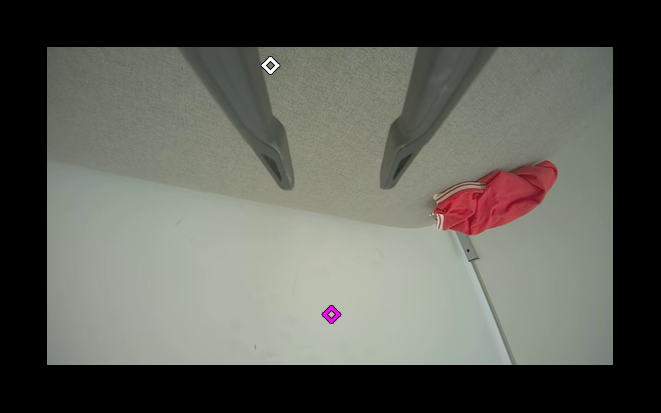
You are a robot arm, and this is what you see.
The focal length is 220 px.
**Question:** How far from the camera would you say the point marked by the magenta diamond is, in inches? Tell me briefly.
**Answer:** Estimated at 20.5in.

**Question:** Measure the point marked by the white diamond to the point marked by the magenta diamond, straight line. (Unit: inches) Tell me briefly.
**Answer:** It's about 20.0in.

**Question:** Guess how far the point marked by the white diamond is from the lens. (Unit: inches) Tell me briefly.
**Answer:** Looks like 7.6in.

